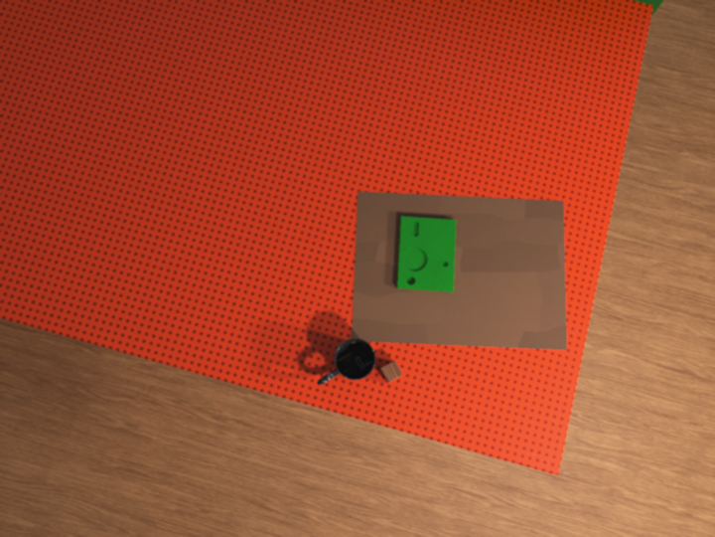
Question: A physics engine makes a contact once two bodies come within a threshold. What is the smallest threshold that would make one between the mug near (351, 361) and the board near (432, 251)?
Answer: 4.7 in

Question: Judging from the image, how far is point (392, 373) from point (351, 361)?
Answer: 3.1 in

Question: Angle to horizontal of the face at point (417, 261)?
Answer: 0 deg

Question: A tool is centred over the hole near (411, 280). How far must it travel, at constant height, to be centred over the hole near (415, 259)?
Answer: 1.6 in

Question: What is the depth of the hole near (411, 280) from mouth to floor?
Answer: 0.3 in

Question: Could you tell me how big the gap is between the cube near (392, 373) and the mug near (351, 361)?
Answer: 0.5 in

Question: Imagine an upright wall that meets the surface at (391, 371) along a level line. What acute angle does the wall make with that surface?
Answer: 90 deg

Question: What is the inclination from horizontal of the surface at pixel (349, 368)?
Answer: 0 deg

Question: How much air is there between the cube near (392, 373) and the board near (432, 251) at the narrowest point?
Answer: 5.2 in

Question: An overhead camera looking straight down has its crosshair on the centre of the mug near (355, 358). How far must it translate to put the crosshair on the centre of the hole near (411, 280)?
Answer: 6.9 in

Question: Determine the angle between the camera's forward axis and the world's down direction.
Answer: 12 deg

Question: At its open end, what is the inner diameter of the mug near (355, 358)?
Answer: 2.7 in

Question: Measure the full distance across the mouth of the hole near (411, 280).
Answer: 0.6 in

